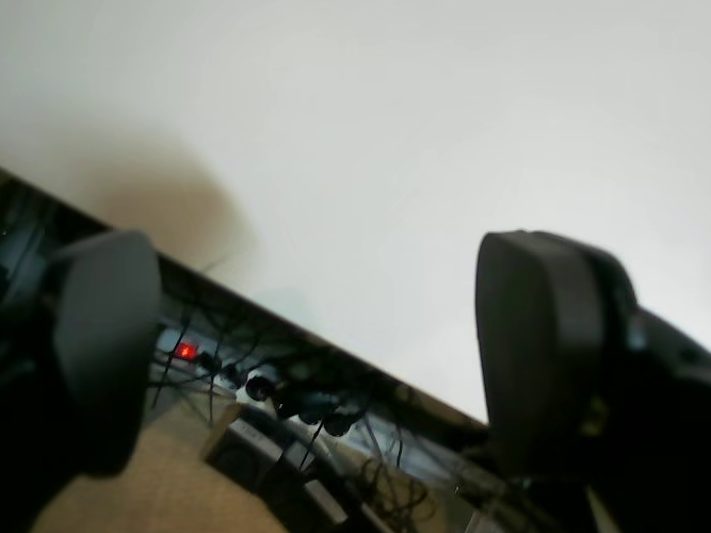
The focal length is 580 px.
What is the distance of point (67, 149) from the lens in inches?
6.54

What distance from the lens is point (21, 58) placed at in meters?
0.165

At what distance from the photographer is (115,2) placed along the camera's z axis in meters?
0.171

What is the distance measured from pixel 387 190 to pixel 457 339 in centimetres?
5.0

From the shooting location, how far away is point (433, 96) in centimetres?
18.4

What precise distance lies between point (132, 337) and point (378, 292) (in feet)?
0.313

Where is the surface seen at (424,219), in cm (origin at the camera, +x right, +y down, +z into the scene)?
(2.1, -1.4, 18.1)

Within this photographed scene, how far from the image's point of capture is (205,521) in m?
0.847

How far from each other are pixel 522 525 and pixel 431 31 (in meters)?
0.663

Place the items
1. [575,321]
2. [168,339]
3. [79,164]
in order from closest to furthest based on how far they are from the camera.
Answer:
[575,321] → [79,164] → [168,339]

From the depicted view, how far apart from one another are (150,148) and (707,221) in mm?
178

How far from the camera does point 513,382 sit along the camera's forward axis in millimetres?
89

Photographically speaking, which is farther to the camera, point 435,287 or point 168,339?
point 168,339

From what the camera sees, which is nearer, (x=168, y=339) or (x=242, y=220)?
(x=242, y=220)

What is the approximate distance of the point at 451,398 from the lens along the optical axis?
6.97 inches

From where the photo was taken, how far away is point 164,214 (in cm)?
16.9

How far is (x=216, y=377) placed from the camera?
78.3cm

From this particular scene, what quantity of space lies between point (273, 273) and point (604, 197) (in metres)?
0.109

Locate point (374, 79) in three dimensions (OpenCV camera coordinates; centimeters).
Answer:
(0.5, -5.7, 18.1)

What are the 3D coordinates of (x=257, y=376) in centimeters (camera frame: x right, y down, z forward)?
(-13.6, 15.2, 78.3)

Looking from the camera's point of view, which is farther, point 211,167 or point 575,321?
point 211,167

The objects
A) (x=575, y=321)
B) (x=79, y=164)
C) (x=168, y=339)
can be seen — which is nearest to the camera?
(x=575, y=321)
